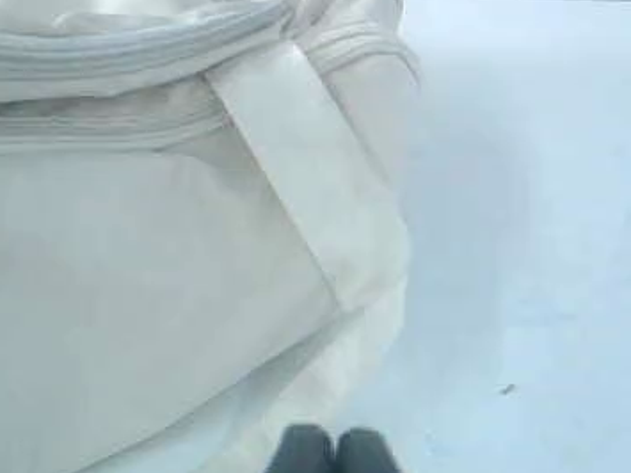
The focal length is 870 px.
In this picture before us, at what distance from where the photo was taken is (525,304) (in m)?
0.385

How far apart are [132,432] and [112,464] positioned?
0.014 m

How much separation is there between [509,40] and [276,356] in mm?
347

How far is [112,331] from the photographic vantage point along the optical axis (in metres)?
0.317

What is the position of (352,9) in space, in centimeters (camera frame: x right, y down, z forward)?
(1.6, -9.9, 38.5)

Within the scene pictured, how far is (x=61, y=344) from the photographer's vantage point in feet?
1.011

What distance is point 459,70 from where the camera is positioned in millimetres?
579

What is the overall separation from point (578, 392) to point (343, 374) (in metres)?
0.093

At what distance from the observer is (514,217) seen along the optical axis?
0.439 m

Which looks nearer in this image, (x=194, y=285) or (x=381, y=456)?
(x=381, y=456)

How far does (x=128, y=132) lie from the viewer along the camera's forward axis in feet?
1.093

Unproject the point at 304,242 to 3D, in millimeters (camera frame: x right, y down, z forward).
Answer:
(-4, 3, 360)

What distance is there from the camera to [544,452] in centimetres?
31.7

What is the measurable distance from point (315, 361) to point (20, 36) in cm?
16.7

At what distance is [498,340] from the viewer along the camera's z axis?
0.367 metres

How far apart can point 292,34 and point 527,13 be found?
13.75 inches

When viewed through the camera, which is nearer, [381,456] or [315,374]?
[381,456]

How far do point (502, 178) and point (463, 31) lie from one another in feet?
0.654

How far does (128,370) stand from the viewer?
1.048 feet

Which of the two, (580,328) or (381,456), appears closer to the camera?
(381,456)

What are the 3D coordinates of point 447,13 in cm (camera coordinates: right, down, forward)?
(9.8, -16.6, 65.8)
